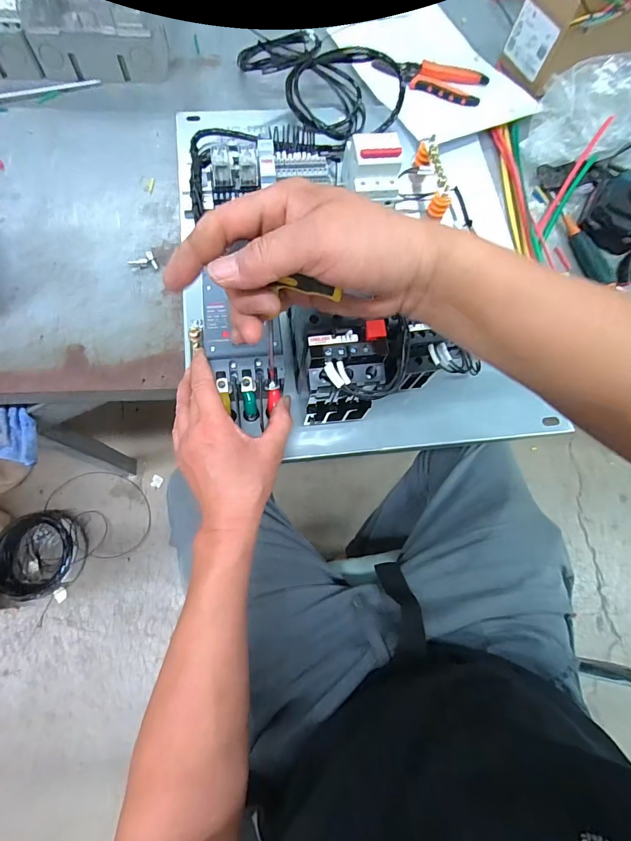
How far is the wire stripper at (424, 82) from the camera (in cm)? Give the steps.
Endpoints: (377, 70), (476, 96)
Physical size ≈ 15.3 cm
Size in pixels = √((476 - 377)² + (96 - 70)²) = 102 px
Focal length ≈ 390 px
Depth = focal length × physical size / size in pixels = 390 × 15.3 / 102 = 58.5 cm
